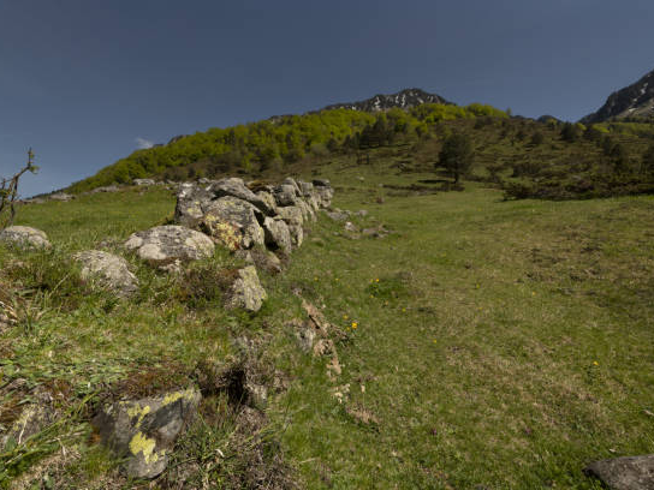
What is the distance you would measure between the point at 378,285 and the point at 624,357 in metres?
9.34

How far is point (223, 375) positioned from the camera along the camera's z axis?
4.28m

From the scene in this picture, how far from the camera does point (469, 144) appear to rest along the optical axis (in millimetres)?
63374

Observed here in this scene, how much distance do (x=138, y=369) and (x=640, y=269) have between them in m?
22.1

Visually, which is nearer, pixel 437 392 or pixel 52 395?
pixel 52 395

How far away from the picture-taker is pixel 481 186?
55288mm

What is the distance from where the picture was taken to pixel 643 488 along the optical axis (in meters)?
4.95

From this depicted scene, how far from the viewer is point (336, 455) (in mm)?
4970

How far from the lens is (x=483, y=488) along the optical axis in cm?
544

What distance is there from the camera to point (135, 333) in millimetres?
4384

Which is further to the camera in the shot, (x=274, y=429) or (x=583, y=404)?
(x=583, y=404)

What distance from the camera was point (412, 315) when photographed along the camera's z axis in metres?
11.8

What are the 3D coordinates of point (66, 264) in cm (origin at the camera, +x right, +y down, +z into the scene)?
(-519, 39, 495)

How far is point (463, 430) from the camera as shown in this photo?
6.68 meters

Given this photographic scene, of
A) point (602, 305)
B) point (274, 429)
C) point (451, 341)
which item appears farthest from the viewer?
point (602, 305)

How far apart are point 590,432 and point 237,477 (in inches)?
350

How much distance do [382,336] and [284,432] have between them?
6263mm

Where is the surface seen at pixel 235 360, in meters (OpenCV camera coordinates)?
(-1.71, 2.15, 4.65)

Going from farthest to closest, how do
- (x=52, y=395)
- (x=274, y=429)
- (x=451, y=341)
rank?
(x=451, y=341) → (x=274, y=429) → (x=52, y=395)

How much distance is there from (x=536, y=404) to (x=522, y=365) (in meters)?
1.60

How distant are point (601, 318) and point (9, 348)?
18.0 m

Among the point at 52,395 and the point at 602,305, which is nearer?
the point at 52,395

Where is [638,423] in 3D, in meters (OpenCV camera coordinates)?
(8.26, 4.73, 6.81)
